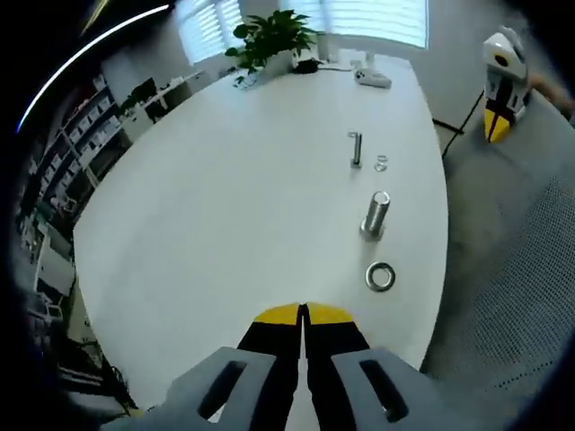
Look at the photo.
Estimate depth: the thin stud located at [356, 147]. -> approximately 26.7 centimeters
distance from camera to the white table located at [225, 179]? -> approximately 32.2 centimeters
The thick threaded stud located at [375, 214] vs the spot at [145, 272], which is nearer the lens? -> the thick threaded stud located at [375, 214]
need distance the white table located at [225, 179] to the thin stud located at [356, 147] -> approximately 23.2 centimeters
Find the depth of the spot at [358, 81]. -> approximately 52.6 centimeters
Is the camera closer to the spot at [384, 339] than to the spot at [312, 226]? True or false? -> true
Say how much deeper the spot at [340, 105] sits than the spot at [346, 123]. -> approximately 5.8 centimeters
